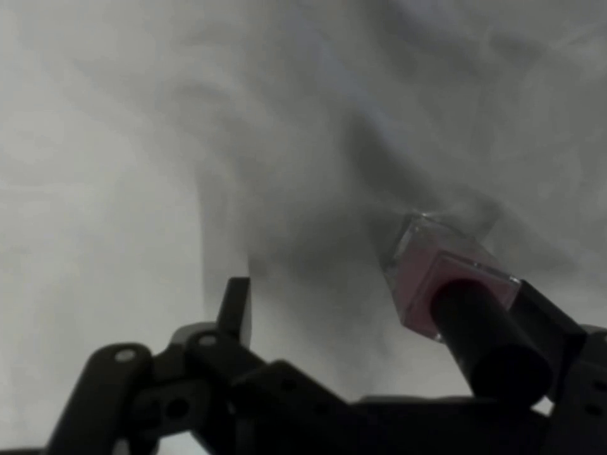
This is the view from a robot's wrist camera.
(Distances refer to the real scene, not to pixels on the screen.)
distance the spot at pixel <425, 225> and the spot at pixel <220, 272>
3 in
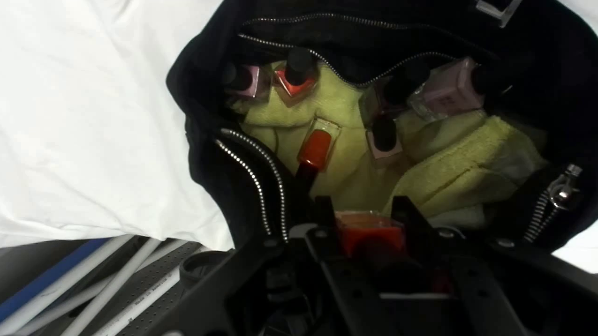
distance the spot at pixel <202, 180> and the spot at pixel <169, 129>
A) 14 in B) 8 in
B) 8 in
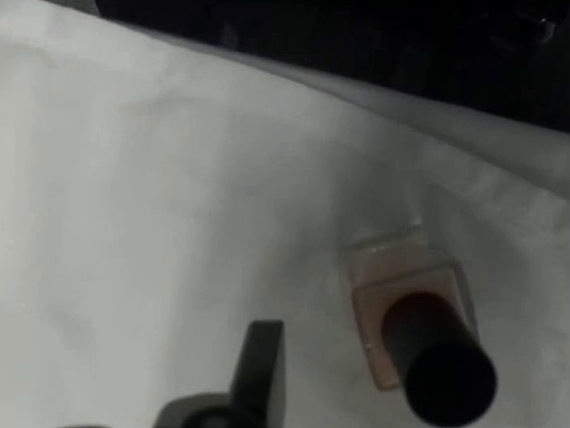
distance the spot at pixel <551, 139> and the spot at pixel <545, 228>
1 in
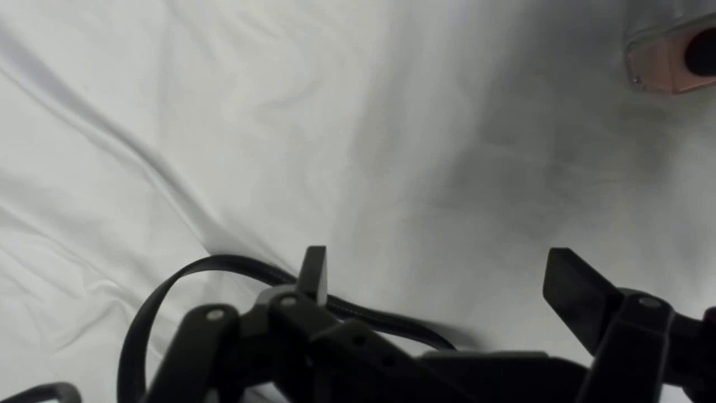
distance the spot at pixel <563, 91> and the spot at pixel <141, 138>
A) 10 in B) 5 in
A) 10 in
